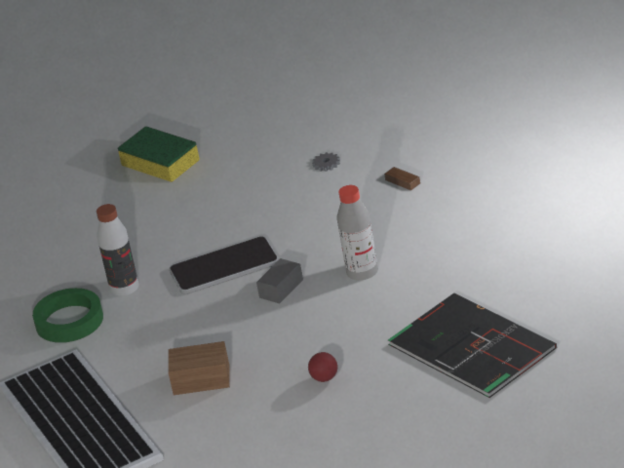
Could you tell me how far apart the keyboard at pixel <78, 416> and the spot at <513, 355> really are (meters)? Number only.

0.63

Measure how far the block at pixel <198, 368> and the bottle at pixel <116, 252> are from each other. (in meters) Number only.

0.29

Distance of the spot at <100, 399> from the lens (meters)? Number only.

3.72

In three-dimensional space, how far apart are the sponge at pixel <158, 153> and the spot at <100, 399> (meters)? Number only.

0.60

